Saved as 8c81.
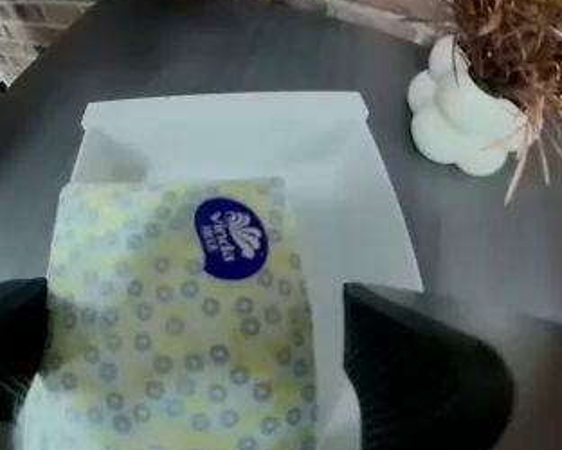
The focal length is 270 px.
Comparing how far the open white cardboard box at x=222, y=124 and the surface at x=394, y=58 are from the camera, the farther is the surface at x=394, y=58.
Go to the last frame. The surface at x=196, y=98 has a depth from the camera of 13.5 cm.
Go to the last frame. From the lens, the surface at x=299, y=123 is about 15.5 cm away.
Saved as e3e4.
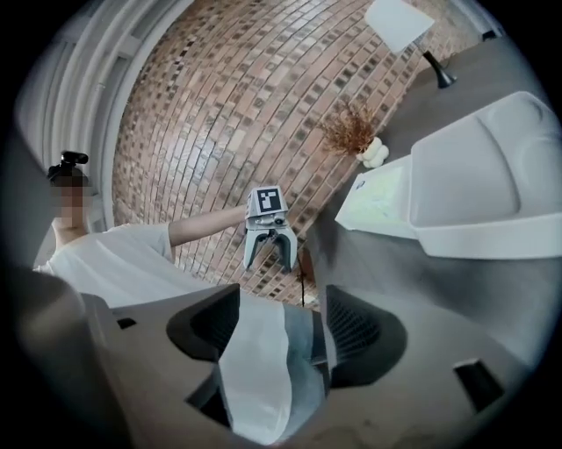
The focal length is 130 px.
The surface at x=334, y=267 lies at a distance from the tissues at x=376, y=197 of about 22.9 cm.
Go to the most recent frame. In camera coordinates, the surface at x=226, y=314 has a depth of 7.2 cm.
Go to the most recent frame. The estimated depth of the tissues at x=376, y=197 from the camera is 20.7 cm.
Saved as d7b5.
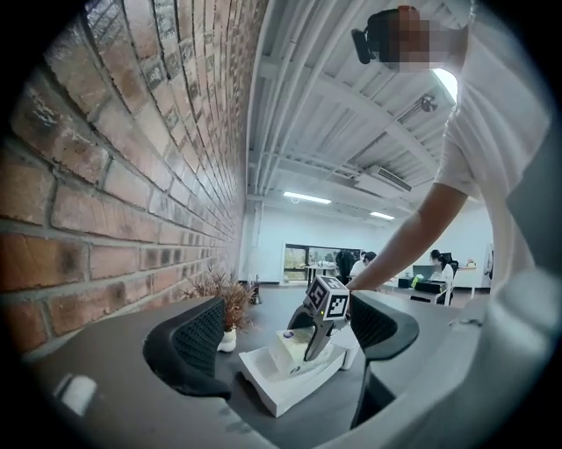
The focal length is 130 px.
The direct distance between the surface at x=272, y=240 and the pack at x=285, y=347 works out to 362.3 cm.
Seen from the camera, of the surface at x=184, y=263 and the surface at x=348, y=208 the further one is the surface at x=348, y=208.
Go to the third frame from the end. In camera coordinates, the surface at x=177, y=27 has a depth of 23.8 cm.
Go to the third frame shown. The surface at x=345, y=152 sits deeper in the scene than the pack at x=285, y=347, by 185.7 cm.
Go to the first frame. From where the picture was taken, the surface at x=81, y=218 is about 8.8 cm away.
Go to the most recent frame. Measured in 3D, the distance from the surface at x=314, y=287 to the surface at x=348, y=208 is 418.3 cm.
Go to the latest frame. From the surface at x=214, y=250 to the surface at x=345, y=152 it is 250.9 cm.
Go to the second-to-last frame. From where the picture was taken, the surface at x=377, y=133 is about 47.0 cm away.
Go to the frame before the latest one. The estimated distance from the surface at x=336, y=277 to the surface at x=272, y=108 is 69.7 cm.
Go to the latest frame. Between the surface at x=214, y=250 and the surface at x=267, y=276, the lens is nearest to the surface at x=214, y=250.
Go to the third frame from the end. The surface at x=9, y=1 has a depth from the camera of 25.5 cm.
